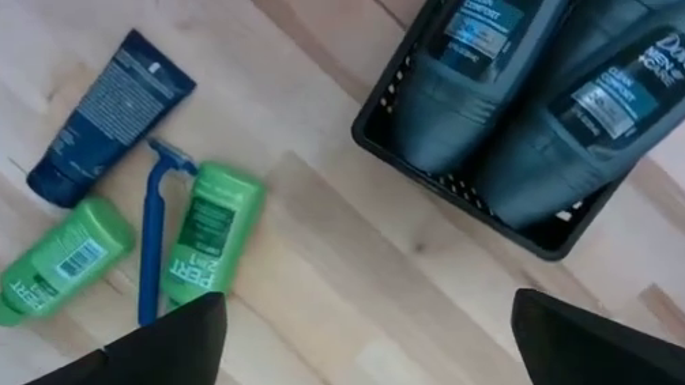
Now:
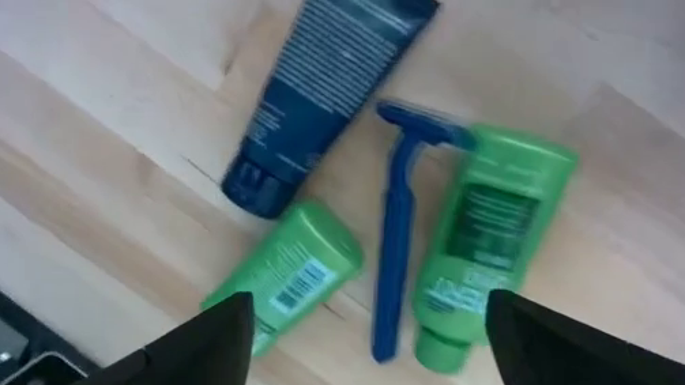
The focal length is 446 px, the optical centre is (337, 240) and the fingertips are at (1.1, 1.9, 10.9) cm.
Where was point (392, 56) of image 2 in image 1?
[160, 111]
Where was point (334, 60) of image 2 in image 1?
[120, 106]
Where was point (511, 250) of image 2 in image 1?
[218, 243]
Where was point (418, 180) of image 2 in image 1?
[167, 191]
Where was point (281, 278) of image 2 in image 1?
[66, 252]
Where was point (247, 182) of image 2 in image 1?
[48, 181]
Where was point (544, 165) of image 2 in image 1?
[237, 189]
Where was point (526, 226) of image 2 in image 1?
[226, 227]
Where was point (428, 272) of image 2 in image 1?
[170, 255]
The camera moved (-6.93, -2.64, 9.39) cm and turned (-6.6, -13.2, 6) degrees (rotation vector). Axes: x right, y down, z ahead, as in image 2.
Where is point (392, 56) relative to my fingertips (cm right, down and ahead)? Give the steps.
Same point in image 1: (160, 111)
Lens distortion: small
With the camera's turn undone = (160, 111) rotated by (6.6, 13.2, -6) degrees = (252, 77)
Disparity in x = 252 - 392 = -140 px
Pixels from centre = 252 - 337 = -85 px
Depth = (focal length × move right - pixels from centre × move ahead) / disparity = (446 × (-6.93) - (-85) × 9.39) / (-140) = (-3090.78 - (-798.15)) / (-140) = -2292.63 / (-140) = 16.4 cm
Right of the camera = (x - centre x) × depth / focal length = (392 - 337) × 16.4 / 446 = 2.0 cm
Down from the camera = (y - centre y) × depth / focal length = (56 - 240) × 16.4 / 446 = -6.8 cm
Offset = (right, down, depth) - fingertips = (2.0, -6.8, 16.4) - (1.1, 1.9, 10.9) = (0.9, -8.7, 5.5) cm
If I closed now, would that point be between the fingertips? no
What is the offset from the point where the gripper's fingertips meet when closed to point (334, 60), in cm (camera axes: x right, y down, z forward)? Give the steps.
Same point in image 1: (120, 106)
Lens distortion: small
With the camera's turn undone = (120, 106) rotated by (6.6, 13.2, -6) degrees = (216, 79)
Disparity in x = 216 - 334 = -118 px
Pixels from centre = 216 - 337 = -121 px
Depth = (focal length × move right - pixels from centre × move ahead) / disparity = (446 × (-6.93) - (-121) × 9.39) / (-118) = (-3090.78 - (-1136.19)) / (-118) = -1954.59 / (-118) = 16.6 cm
Right of the camera = (x - centre x) × depth / focal length = (334 - 337) × 16.6 / 446 = -0.1 cm
Down from the camera = (y - centre y) × depth / focal length = (60 - 240) × 16.6 / 446 = -6.7 cm
Offset = (right, down, depth) - fingertips = (-0.1, -6.7, 16.6) - (1.1, 1.9, 10.9) = (-1.2, -8.6, 5.7) cm
If I closed now, would that point be between the fingertips? no
